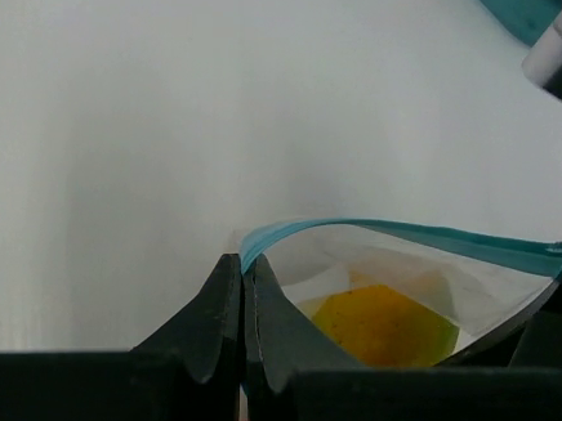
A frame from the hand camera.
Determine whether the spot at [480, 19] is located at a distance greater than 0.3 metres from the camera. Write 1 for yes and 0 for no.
1
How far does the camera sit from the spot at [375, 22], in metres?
Around 0.363 metres.
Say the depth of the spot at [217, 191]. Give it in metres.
Its depth is about 0.287 metres.
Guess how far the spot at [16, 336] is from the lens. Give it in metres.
Its depth is about 0.230 metres.
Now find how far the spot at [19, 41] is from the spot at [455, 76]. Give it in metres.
Best guess: 0.296 metres.
